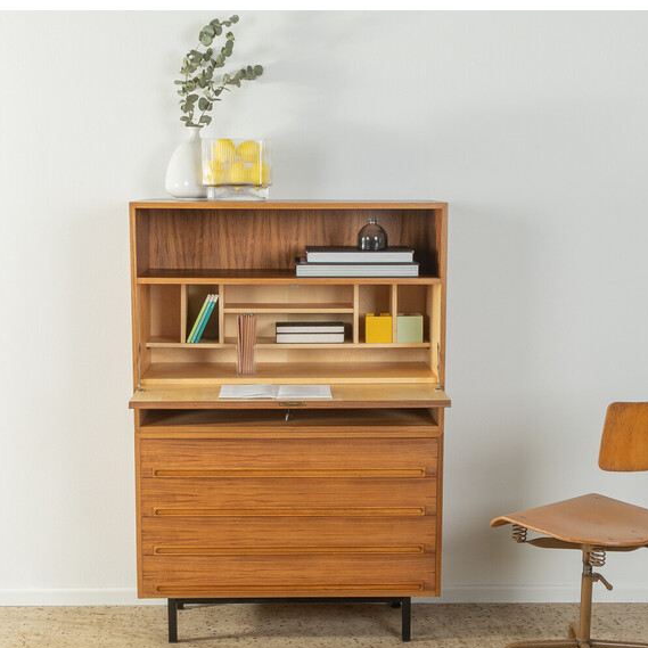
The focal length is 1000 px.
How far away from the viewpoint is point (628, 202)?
13.5ft

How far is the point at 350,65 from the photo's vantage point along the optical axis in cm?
402

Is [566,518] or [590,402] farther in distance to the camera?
[590,402]

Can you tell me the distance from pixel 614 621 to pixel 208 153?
2.47m

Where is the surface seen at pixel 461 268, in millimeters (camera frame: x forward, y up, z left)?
(4120, 228, -564)

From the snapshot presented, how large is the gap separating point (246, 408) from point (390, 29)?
162 cm

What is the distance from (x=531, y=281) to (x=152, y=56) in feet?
5.84

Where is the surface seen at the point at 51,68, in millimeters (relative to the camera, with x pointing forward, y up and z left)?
(3952, 1012, 1080)

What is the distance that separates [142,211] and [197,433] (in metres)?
0.93

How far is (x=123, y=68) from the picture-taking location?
13.0ft

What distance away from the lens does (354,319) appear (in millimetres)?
3927

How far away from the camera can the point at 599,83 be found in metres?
4.06

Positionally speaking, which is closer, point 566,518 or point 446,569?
point 566,518

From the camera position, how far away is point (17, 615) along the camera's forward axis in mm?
4044

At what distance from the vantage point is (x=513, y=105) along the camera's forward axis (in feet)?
13.3

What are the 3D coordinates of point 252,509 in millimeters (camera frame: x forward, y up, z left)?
(3690, -691, 267)

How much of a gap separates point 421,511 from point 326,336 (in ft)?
2.59

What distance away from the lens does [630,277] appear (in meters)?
4.15

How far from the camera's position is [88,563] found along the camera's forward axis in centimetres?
418

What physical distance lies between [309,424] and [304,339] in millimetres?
407
